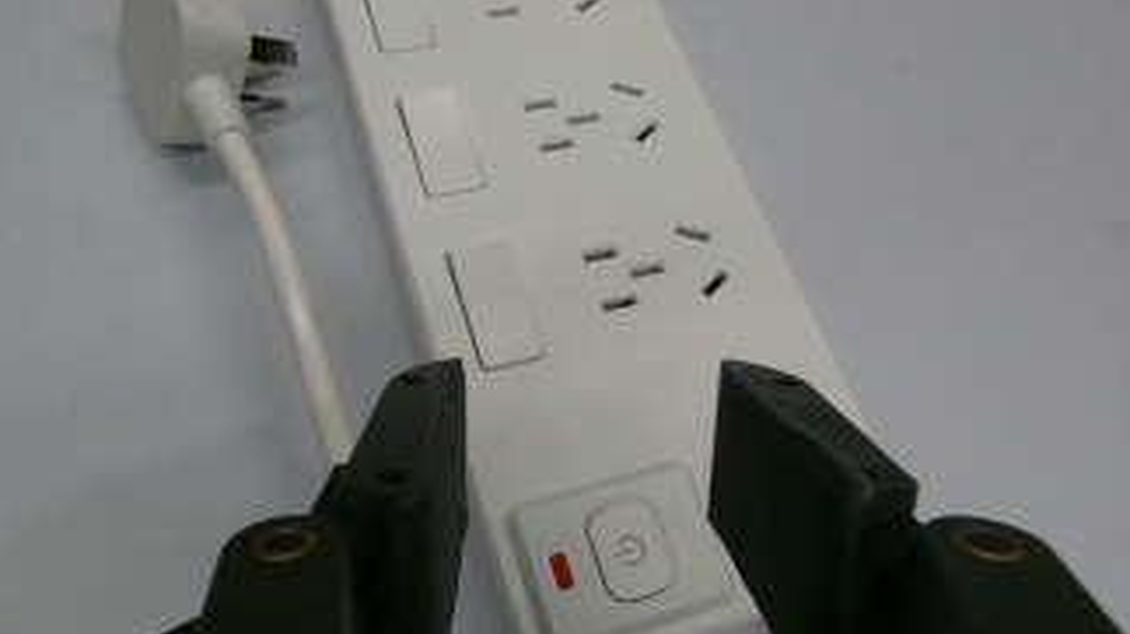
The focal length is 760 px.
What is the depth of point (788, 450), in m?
0.089
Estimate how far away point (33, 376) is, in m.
0.170
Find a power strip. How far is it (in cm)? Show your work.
Location: (592, 260)
Edge pixels: (423, 348), (777, 250)
Size in the image = sqrt((777 - 423)^2 + (348 - 250)^2) = 367 px
True size ≈ 8.6 cm
Distance from the camera = focal length * true size / size in the image = 760 * 8.6 / 367 = 17.8 cm
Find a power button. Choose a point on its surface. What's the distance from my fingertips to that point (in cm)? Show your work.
Where the fingertips would meet: at (607, 430), depth ≈ 11.2 cm
Power button: at (627, 544), depth ≈ 14.4 cm
Forward = object depth - fingertip depth = 14.4 - 11.2 = 3.2 cm
Right of the fingertips ≈ 0.7 cm
Down from the fingertips ≈ 2.2 cm
Total distance = sqrt(forward^2 + right^2 + down^2) = sqrt(3.2^2 + 0.7^2 + 2.2^2) = 3.9 cm
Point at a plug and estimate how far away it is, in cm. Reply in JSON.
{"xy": [190, 54], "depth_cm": 17.0}
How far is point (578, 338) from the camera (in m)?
0.163
